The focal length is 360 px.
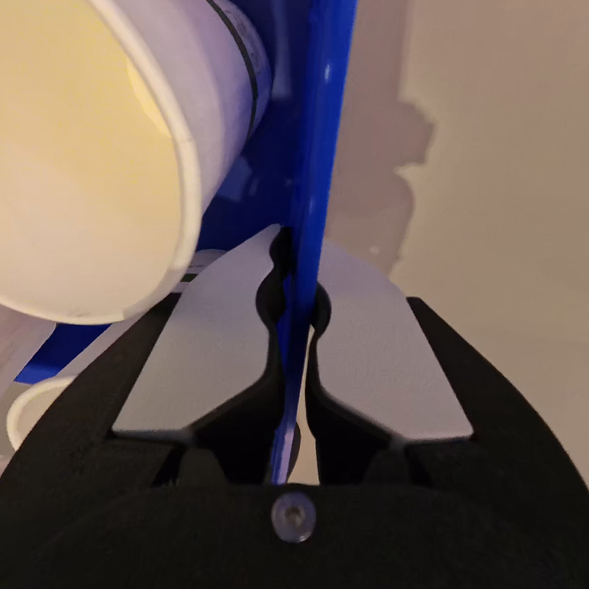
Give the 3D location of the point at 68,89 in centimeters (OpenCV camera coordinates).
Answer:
(-4.4, -4.0, 6.8)

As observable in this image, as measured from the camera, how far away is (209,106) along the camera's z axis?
75mm

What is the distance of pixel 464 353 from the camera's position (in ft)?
0.263

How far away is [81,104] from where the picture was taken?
0.226ft

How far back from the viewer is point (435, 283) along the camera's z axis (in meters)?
0.205

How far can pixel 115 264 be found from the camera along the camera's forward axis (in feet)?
0.293

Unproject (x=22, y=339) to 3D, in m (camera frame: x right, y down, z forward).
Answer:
(-0.124, 0.019, 0.168)

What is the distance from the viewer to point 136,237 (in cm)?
8.4

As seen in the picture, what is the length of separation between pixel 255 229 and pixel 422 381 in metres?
0.138

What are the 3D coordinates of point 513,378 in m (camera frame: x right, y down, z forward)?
(0.140, 0.051, 0.237)

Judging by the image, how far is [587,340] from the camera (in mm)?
214

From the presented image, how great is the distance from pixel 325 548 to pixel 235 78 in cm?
11.0

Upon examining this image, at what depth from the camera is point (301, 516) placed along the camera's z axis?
2.10 inches

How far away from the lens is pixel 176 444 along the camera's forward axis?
0.064 m
